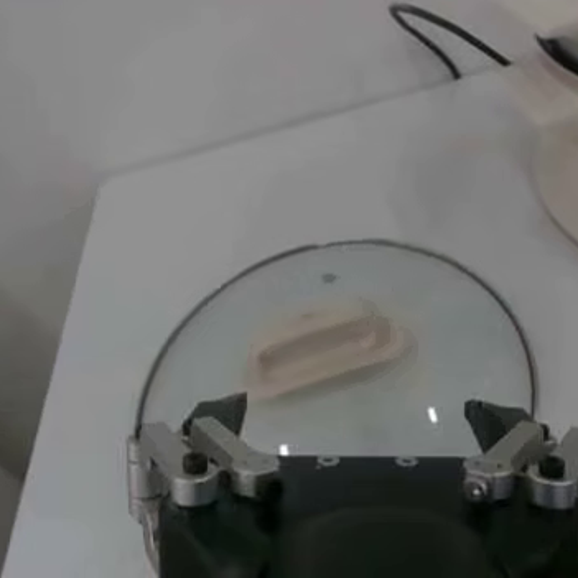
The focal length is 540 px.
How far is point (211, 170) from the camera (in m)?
0.617
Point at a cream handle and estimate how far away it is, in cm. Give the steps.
Position in the image: (325, 343)
Opposite edges: (248, 369), (393, 321)
Span in pixels = √((393 - 248)² + (369 - 321)²) = 153 px
Physical span ≈ 10.1 cm
Distance from the camera = focal length · physical span / span in pixels = 540 · 10.1 / 153 = 35.6 cm
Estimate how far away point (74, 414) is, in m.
0.408
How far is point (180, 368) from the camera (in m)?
0.412
